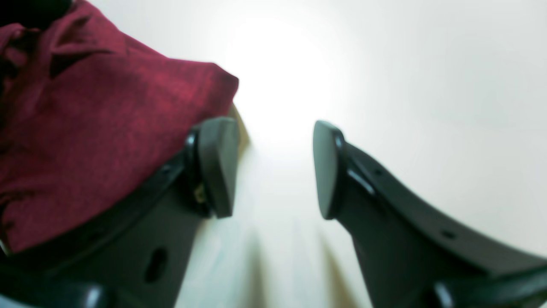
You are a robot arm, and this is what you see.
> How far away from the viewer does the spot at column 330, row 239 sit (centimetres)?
~15.5 centimetres
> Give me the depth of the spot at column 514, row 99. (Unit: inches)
~6.8 inches
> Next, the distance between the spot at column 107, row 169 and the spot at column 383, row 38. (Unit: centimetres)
~22.5 centimetres
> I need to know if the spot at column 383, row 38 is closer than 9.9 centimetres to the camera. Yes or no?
No
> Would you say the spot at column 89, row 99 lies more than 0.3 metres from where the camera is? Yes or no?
No
